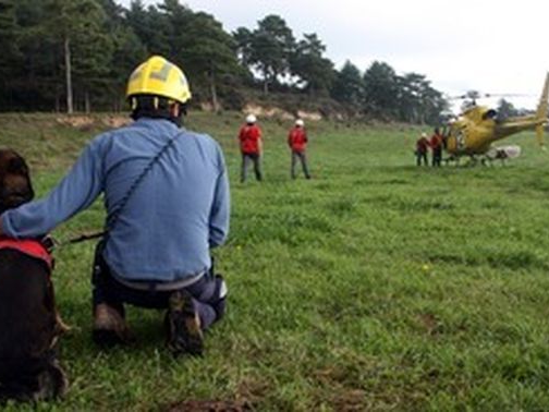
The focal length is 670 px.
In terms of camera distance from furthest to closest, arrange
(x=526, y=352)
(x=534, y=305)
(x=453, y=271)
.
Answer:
1. (x=453, y=271)
2. (x=534, y=305)
3. (x=526, y=352)

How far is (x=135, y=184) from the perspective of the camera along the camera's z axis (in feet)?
13.3

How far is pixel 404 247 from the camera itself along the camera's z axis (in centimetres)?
807

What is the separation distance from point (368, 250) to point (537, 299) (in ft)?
8.08

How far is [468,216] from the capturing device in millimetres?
10814

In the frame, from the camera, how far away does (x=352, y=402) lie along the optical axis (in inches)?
144

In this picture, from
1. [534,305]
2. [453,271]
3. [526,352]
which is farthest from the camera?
[453,271]

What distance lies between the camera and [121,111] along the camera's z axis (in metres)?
55.3

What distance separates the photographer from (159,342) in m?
4.53

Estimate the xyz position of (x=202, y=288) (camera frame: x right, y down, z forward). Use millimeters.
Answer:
(-485, 552, 4497)

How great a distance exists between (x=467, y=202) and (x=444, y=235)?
3937mm

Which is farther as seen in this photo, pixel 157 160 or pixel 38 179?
pixel 38 179

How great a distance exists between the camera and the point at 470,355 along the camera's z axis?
4293 mm

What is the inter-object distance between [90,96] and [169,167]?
56713 mm

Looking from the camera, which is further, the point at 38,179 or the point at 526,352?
the point at 38,179

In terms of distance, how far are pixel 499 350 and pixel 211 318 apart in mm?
1951

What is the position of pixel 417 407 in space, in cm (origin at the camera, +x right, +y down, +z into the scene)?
(78, 109, 360)

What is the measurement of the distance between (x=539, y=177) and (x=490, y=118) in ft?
24.7

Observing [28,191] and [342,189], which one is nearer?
[28,191]

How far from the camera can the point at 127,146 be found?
411 centimetres

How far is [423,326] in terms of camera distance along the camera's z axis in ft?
16.4

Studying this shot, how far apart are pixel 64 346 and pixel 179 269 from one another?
0.97m

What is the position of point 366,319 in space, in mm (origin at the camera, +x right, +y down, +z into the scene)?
(702, 867, 5064)
